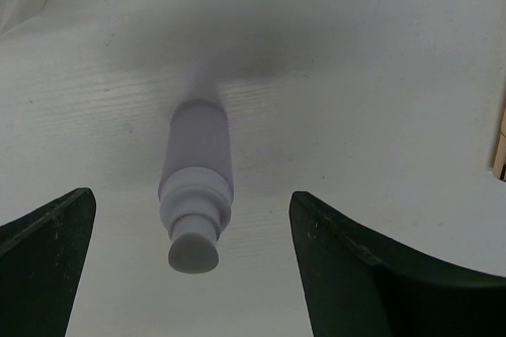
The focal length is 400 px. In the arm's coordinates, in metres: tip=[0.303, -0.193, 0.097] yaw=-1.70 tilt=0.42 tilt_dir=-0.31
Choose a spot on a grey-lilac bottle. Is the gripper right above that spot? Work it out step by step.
Grey-lilac bottle: at (195, 191)
Going straight down, the gripper lands at: (191, 197)
Offset right in the picture ≈ 0.001 m
Offset up in the picture ≈ 0.006 m
Picture right, in the arm's axes = (cos(yaw), sin(yaw)) = (cos(-1.70), sin(-1.70)) = (-0.129, -0.992)
Picture up, in the arm's axes = (-sin(yaw), cos(yaw)) = (0.992, -0.129)
Move = offset right × picture right + offset up × picture up = 0.001 × (-0.129, -0.992) + 0.006 × (0.992, -0.129) = (0.006, -0.002) m
Target = tip + move = (0.303, -0.193) + (0.006, -0.002) = (0.309, -0.195) m
Distance to move = √(0.006² + (-0.002)²) = 0.006 m
Lined up (within 0.02 m)? 0.006 < 0.02, so yes
